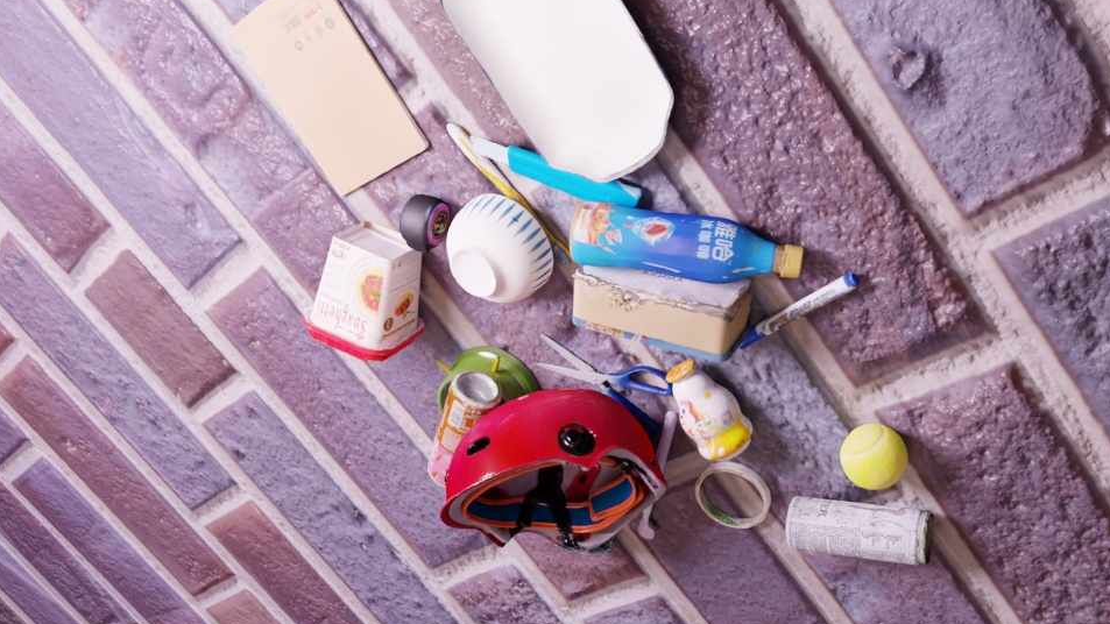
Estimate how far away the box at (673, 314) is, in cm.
105.2
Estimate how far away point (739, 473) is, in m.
1.199
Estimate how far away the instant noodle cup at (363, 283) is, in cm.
119.5
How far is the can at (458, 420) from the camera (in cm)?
120.6
